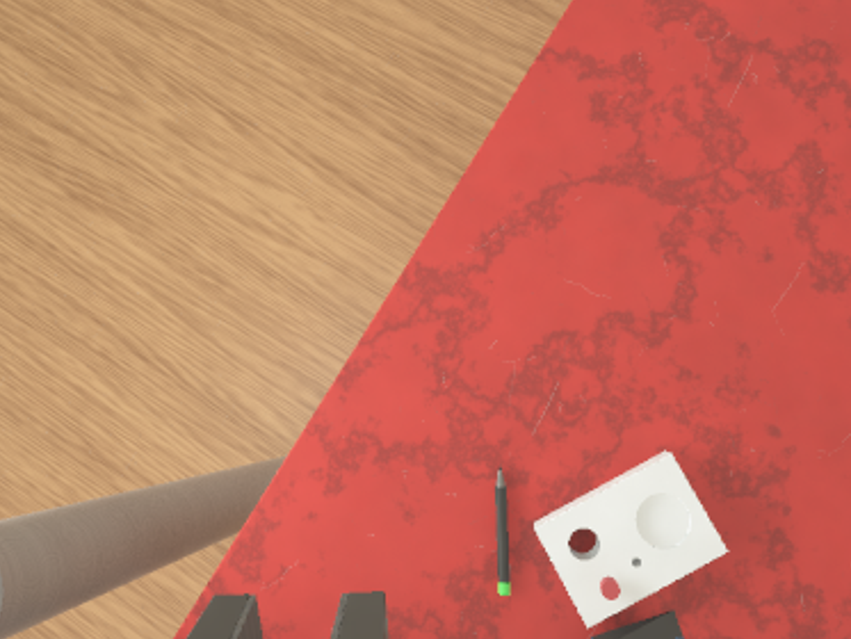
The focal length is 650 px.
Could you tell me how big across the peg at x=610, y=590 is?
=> 0.012 meters
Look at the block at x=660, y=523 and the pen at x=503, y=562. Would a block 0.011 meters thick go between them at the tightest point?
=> yep
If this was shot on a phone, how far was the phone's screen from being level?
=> 12 deg
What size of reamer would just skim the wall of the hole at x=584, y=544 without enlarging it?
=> 0.021 meters
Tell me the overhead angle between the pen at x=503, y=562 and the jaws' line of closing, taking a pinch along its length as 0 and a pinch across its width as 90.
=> 89 deg
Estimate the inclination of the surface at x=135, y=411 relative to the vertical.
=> 90 deg
